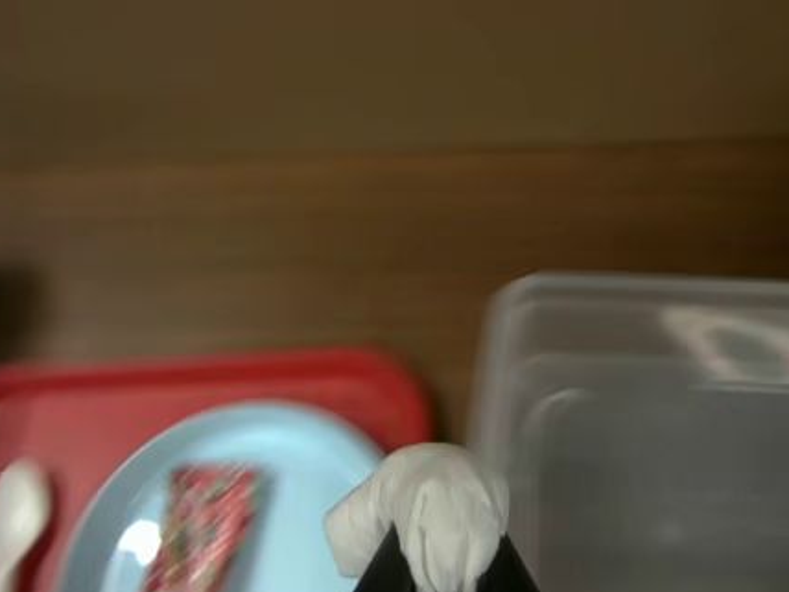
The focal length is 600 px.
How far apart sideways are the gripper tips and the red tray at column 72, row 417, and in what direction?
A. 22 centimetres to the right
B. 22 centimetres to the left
B

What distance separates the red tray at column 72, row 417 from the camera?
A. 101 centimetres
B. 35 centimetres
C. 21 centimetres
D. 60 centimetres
B

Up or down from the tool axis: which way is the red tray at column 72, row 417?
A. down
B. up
A

